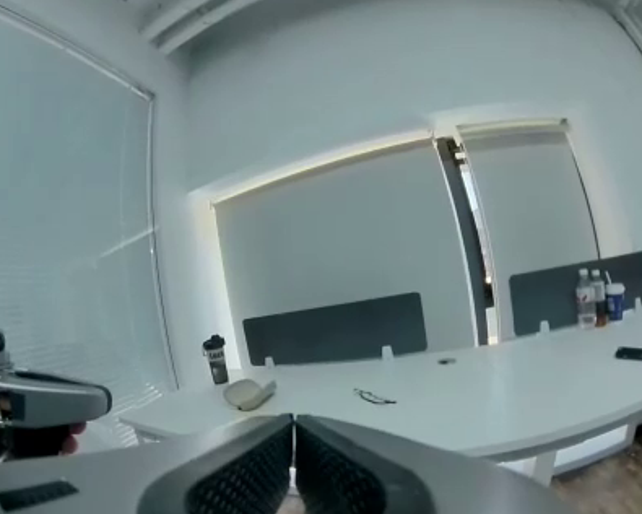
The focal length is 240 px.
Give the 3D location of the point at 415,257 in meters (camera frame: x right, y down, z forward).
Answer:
(0.449, -0.002, 1.152)

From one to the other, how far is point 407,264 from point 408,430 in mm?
822

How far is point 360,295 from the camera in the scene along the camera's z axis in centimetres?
119.1

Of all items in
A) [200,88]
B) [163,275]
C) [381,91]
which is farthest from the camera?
[200,88]

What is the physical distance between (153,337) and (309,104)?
1390 millimetres

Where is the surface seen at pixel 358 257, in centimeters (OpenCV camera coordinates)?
(18.4, 0.2, 121.5)

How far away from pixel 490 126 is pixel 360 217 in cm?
88.9

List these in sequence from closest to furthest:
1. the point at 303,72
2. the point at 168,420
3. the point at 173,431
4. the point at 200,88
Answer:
the point at 173,431 → the point at 168,420 → the point at 303,72 → the point at 200,88

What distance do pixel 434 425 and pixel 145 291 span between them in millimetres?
1152

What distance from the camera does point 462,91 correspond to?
107.6 cm

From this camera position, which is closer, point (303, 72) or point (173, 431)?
point (173, 431)

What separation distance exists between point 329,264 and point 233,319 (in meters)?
0.648

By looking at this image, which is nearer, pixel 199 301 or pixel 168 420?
pixel 168 420

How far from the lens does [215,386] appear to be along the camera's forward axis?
2.901 feet

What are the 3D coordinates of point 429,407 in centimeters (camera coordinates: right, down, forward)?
(27.4, 35.5, 51.0)

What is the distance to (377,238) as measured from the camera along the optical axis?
1.205 metres

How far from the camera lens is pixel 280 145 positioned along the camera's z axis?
4.101ft

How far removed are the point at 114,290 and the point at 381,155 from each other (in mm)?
1382

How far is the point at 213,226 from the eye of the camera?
1.436 metres

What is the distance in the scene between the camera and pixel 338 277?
1.226m

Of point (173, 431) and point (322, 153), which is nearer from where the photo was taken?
point (173, 431)

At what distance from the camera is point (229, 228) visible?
4.638 feet

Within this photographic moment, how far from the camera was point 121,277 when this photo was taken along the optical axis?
2.696 feet
